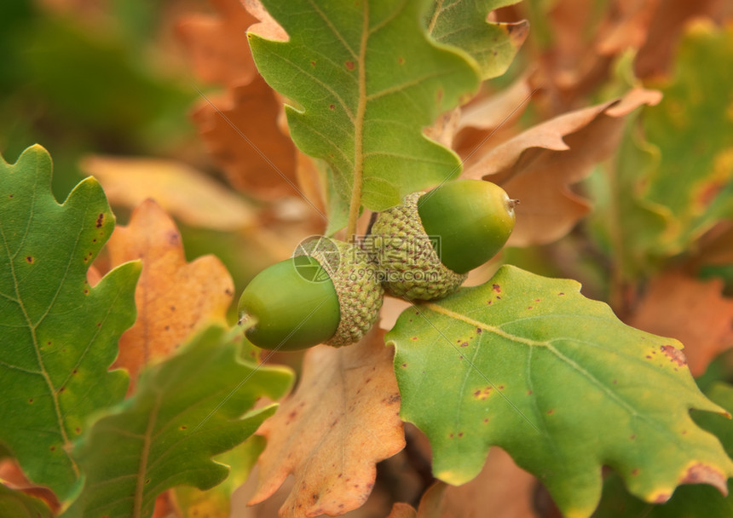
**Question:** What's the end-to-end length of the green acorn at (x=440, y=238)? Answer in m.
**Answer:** 0.027

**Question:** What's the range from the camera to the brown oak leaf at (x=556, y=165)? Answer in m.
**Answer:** 0.204

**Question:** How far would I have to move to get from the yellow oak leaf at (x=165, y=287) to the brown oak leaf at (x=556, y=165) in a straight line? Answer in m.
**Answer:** 0.085

